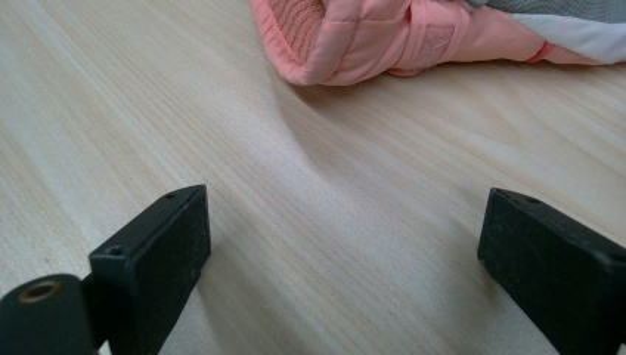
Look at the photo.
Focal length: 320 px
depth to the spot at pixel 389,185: 11.1 cm
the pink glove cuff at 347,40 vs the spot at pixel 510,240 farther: The pink glove cuff at 347,40
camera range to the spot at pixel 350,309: 9.2 cm
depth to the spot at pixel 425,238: 10.2 cm
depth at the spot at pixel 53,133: 12.2 cm
